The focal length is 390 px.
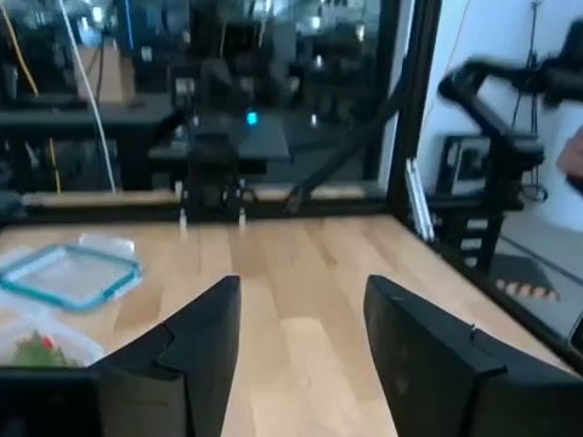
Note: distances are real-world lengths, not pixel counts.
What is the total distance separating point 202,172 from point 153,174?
360mm

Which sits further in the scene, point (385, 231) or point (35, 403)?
point (385, 231)

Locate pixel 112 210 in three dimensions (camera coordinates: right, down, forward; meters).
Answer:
(-0.330, -0.015, 0.699)

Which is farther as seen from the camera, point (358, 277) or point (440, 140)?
point (440, 140)

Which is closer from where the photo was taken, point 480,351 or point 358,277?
point 480,351

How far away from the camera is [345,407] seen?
1.140 ft

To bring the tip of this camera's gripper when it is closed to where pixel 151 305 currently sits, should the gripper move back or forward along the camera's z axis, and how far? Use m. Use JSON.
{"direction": "forward", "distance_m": 0.356}

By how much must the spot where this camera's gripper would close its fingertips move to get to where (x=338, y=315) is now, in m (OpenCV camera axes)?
(0.053, 0.096, 0.366)

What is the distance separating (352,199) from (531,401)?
78.1 cm

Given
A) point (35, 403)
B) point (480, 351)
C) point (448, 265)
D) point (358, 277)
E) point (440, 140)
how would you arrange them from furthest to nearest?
point (440, 140) > point (448, 265) > point (358, 277) > point (480, 351) > point (35, 403)

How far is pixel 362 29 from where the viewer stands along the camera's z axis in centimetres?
295.7

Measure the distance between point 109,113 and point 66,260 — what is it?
0.574m

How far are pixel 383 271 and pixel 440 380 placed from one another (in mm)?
535

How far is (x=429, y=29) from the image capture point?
2.223ft

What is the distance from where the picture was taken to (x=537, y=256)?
8.393 ft

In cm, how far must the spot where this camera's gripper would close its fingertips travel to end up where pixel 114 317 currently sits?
39.9

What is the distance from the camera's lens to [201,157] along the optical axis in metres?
0.662

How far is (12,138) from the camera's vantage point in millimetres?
950

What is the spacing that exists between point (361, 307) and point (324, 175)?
2.145 ft

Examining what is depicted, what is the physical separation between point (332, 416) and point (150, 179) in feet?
2.714

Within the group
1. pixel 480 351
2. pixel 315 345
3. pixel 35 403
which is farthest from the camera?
pixel 315 345

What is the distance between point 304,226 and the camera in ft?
2.389

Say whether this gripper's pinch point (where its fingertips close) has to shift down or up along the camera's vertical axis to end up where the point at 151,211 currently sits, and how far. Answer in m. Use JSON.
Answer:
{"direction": "up", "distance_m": 0.033}

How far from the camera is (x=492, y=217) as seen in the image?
2.719ft

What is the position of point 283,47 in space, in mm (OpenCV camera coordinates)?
(-11, -222, 513)

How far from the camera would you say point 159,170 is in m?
0.992

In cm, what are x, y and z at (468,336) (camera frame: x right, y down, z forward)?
(3.1, 2.1, 7.0)
